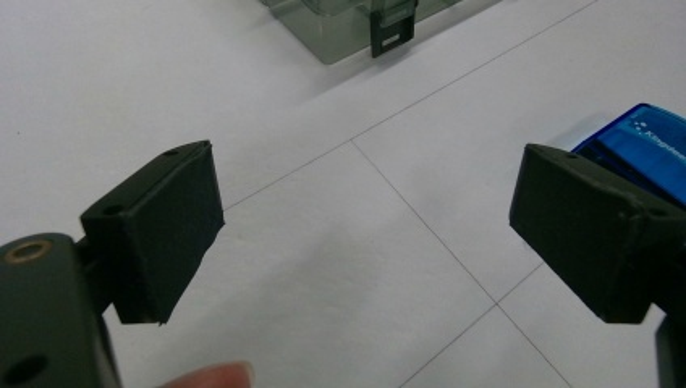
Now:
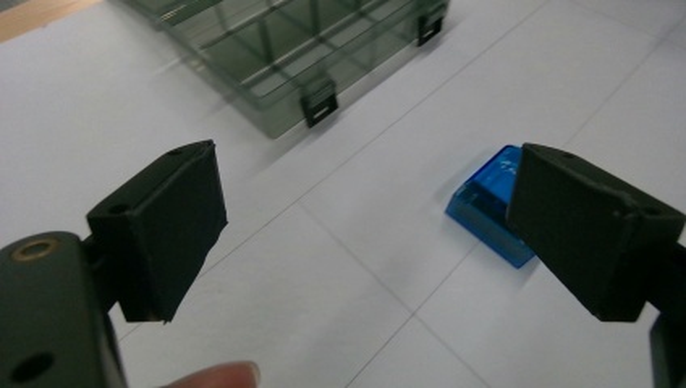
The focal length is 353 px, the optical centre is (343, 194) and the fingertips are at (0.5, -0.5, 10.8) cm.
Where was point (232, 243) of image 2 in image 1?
[263, 179]
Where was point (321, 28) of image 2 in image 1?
out of view
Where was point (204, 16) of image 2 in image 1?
out of view
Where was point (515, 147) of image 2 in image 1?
[652, 107]
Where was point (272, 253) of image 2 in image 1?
[314, 198]
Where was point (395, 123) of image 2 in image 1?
[481, 67]
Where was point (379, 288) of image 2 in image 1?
[452, 264]
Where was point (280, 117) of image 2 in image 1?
[340, 38]
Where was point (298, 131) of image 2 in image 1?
[359, 60]
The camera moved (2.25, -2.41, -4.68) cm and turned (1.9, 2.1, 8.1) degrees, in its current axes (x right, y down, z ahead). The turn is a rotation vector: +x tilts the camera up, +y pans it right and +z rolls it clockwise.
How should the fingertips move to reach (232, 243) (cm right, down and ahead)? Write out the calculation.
Match in image 1: (263, 179)
Lens distortion: small
Without the rotation = (263, 179) rotated by (-1.9, -2.1, -8.1) degrees = (249, 203)
Parallax in y = 203 - 243 = -40 px
Pixels from centre = 203 - 194 = 9 px
Depth = (focal length * move down - pixels from centre * move ahead) / parallax = (353 * (-2.41) - 9 * (-4.68)) / (-40) = (-850.73 - (-42.12)) / (-40) = -808.61 / (-40) = 20.2 cm
Right of the camera = (x - centre x) * depth / focal length = (232 - 343) * 20.2 / 353 = -6.4 cm
Down from the camera = (y - centre y) * depth / focal length = (243 - 194) * 20.2 / 353 = 2.8 cm
From the fingertips = (right, down, depth) - fingertips = (-6.4, 2.8, 20.2) - (0.5, -0.5, 10.8) = (-6.9, 3.3, 9.4) cm
Is that point where the fingertips would close? no
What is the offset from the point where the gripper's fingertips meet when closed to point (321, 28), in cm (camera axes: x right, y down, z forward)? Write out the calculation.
Match in image 1: out of view, so can't triangulate
Depth ≈ 29.1 cm
Right of the camera = (x - centre x) * depth / focal length = (321 - 343) * 29.1 / 353 = -1.8 cm
Down from the camera = (y - centre y) * depth / focal length = (28 - 194) * 29.1 / 353 = -13.7 cm
From the fingertips = (right, down, depth) - fingertips = (-1.8, -13.7, 29.1) - (0.5, -0.5, 10.8) = (-2.3, -13.2, 18.3) cm
Is that point where the fingertips would close? no
